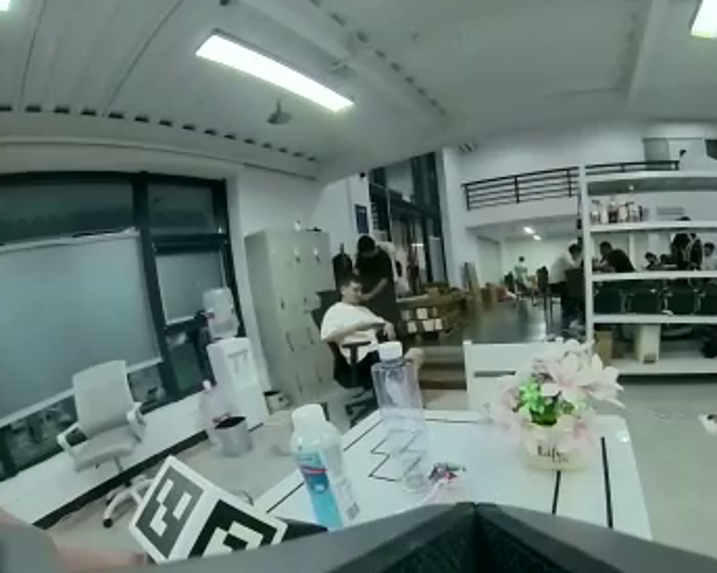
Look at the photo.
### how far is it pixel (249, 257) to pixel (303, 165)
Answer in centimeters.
147.8 centimeters

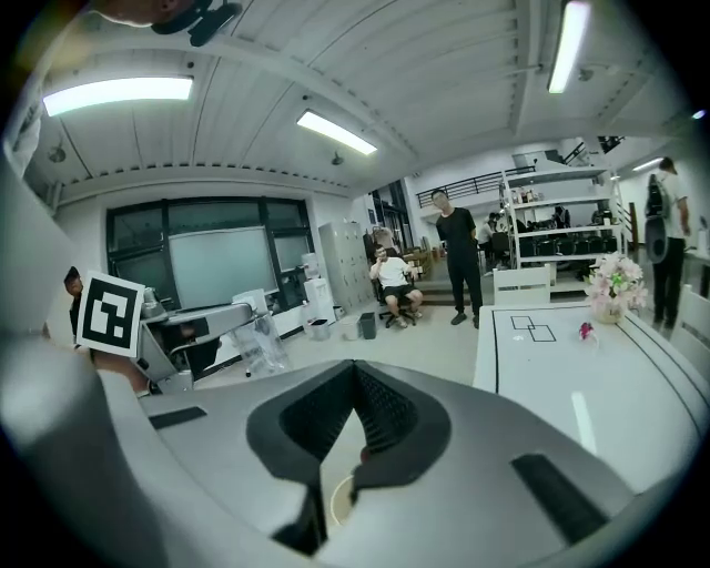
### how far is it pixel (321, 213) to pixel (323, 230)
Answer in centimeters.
50.2 centimeters

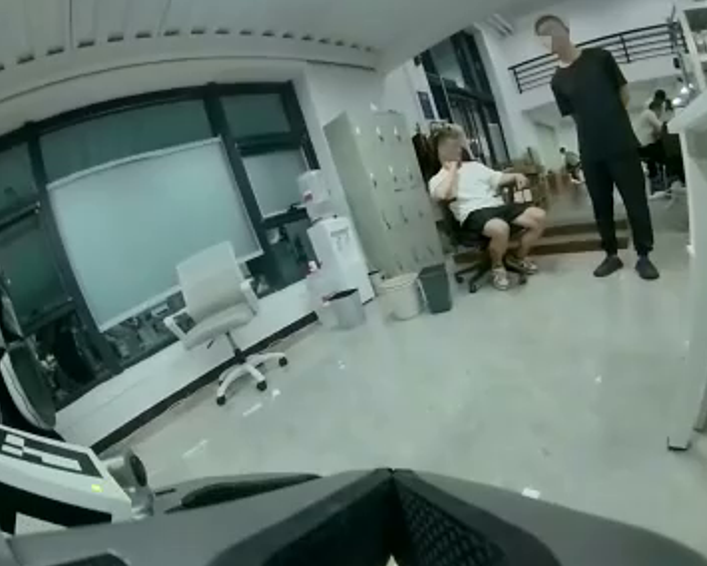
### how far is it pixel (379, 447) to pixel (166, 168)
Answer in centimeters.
289.9 centimeters

